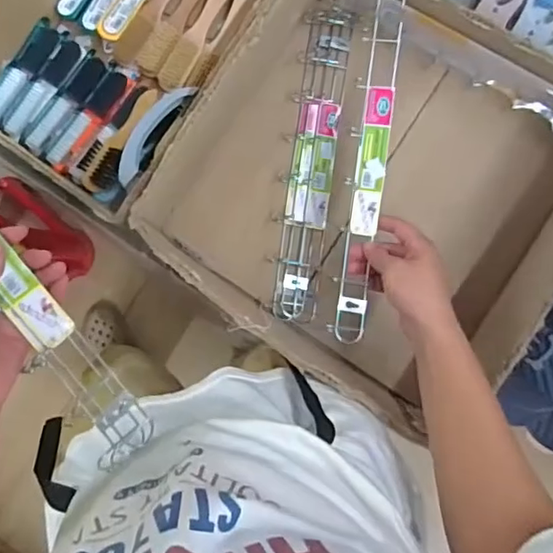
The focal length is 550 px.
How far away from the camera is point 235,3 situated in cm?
71.9

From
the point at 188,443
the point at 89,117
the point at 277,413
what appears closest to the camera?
the point at 188,443

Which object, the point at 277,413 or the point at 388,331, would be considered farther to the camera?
the point at 388,331

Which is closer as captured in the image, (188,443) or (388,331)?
(188,443)

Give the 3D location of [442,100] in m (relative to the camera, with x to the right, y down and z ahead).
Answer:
(0.223, -0.245, 0.759)

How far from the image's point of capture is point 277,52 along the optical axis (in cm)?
72.7

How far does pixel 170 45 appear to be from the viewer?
0.722 metres

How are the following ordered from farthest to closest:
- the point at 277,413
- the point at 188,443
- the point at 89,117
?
the point at 89,117
the point at 277,413
the point at 188,443

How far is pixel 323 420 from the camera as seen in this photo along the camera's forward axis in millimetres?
535

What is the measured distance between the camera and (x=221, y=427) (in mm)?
488

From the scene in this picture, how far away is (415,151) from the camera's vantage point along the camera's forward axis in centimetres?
78.3

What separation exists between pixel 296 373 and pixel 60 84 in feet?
1.649

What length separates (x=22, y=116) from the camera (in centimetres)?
70.7

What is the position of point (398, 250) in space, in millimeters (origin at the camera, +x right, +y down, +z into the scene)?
(128, -32, 614)

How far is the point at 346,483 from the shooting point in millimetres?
473

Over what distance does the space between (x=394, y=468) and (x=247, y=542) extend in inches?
8.69

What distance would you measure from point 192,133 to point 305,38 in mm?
208

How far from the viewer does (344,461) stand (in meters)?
0.490

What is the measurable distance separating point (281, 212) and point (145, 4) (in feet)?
1.159

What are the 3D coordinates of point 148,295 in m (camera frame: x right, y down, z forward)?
(-0.362, 0.046, 1.494)

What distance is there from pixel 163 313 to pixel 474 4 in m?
1.084

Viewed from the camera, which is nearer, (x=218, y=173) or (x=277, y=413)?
(x=277, y=413)

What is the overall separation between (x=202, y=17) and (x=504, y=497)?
0.652 metres
